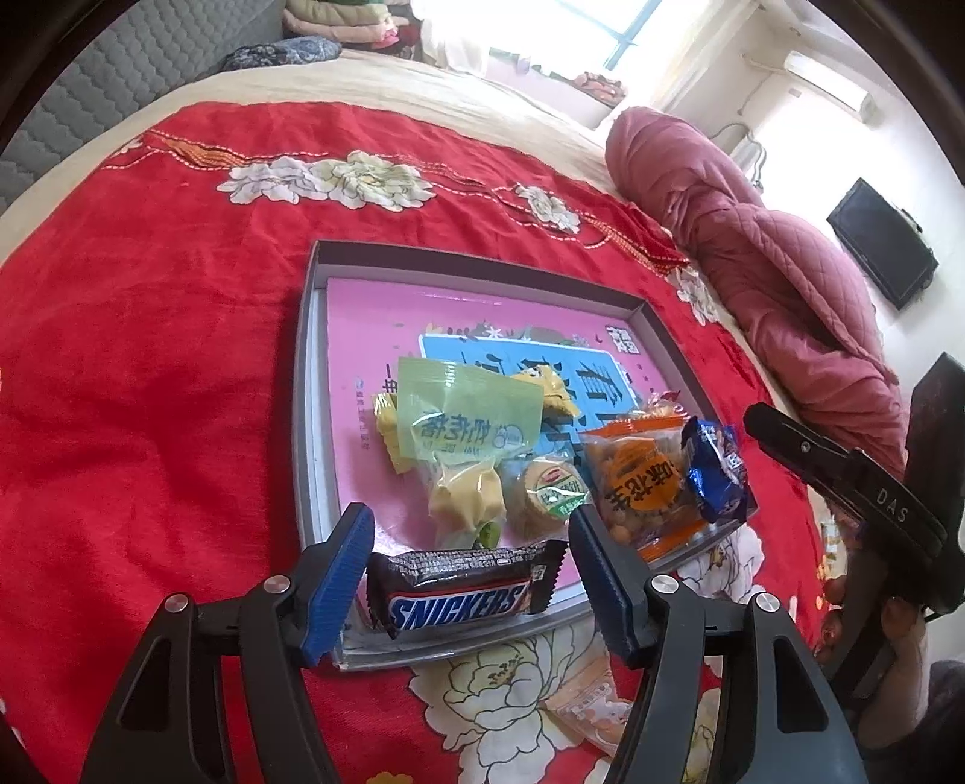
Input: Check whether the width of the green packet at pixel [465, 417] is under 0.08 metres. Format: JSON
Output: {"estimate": true}
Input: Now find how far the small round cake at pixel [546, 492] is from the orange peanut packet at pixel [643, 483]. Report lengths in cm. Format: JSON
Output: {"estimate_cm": 6.1}
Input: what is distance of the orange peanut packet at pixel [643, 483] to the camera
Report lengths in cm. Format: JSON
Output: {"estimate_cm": 18.6}
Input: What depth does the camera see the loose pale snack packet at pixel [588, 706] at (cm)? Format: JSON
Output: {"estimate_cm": 13.1}
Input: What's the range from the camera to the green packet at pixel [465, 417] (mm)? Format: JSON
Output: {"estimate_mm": 157}
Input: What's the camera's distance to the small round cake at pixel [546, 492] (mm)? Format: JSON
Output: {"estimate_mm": 168}
